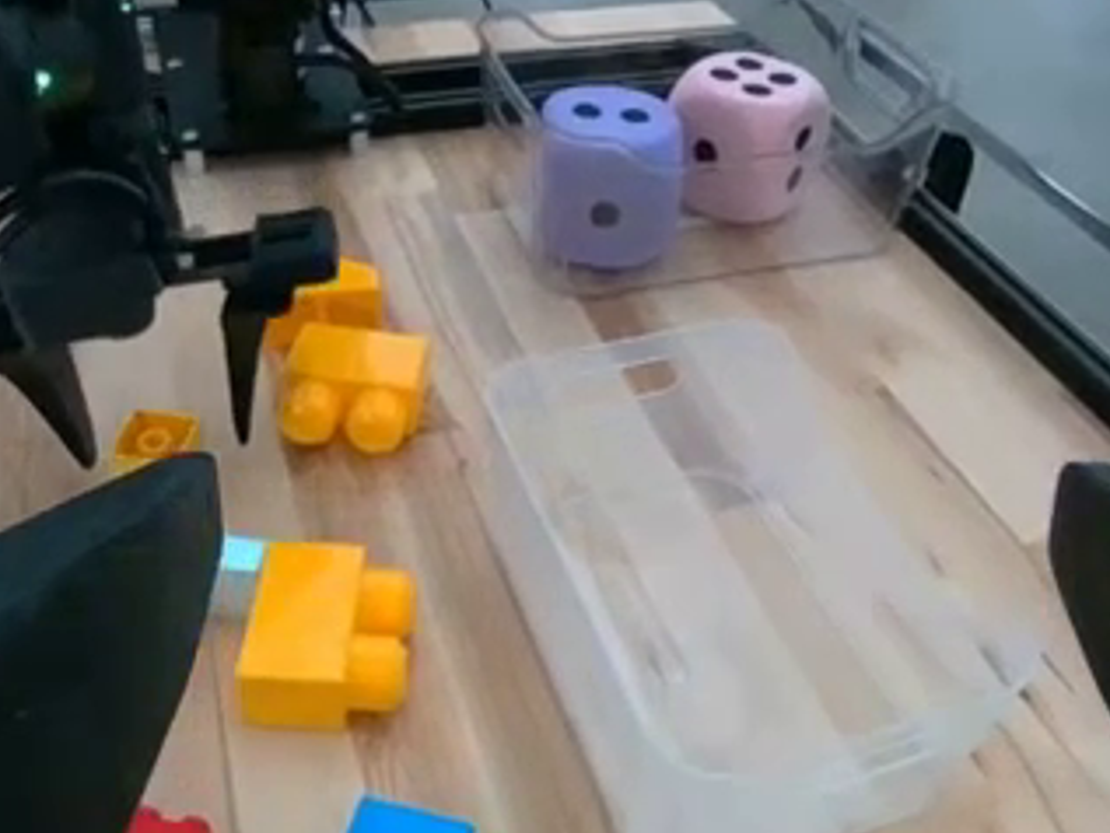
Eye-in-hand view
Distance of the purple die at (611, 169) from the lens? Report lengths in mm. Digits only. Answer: 625
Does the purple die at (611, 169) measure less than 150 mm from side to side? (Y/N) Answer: Y.
